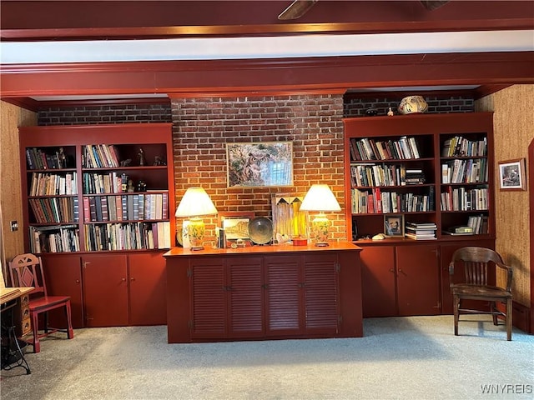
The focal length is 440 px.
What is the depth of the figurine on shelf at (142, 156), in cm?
516.8
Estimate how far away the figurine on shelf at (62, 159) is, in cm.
505.1
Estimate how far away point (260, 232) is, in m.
4.859
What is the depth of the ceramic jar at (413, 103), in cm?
506.6
